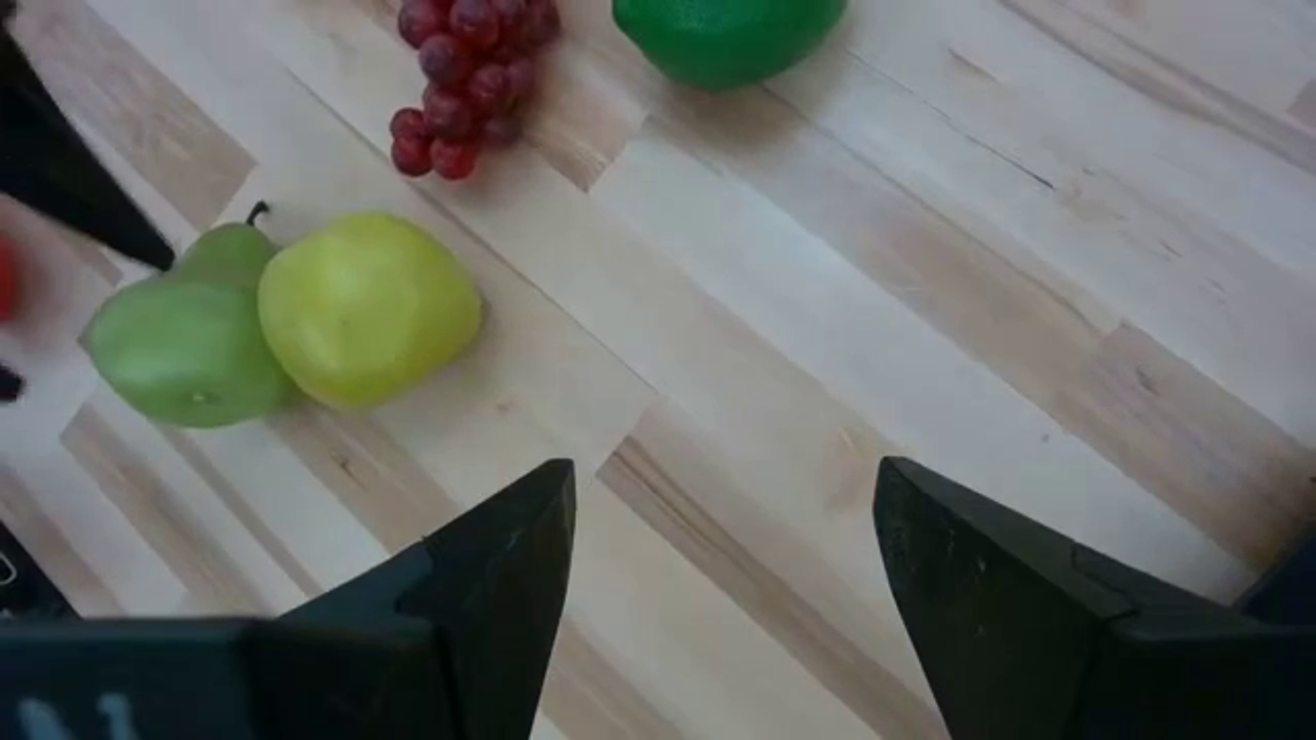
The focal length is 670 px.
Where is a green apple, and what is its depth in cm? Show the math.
Pixel: (367, 288)
Endpoints: (280, 358), (453, 255)
Apparent size = sqrt((453 - 280)^2 + (358 - 255)^2) = 201 px
Physical size ≈ 7.3 cm
Distance = focal length * physical size / apparent size = 670 * 7.3 / 201 = 24.3 cm
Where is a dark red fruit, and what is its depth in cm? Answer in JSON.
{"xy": [445, 54], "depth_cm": 24.9}
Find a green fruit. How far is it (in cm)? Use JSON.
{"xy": [720, 44], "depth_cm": 23.0}
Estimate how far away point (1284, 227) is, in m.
0.231
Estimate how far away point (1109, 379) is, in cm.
24.0
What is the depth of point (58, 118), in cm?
20.3
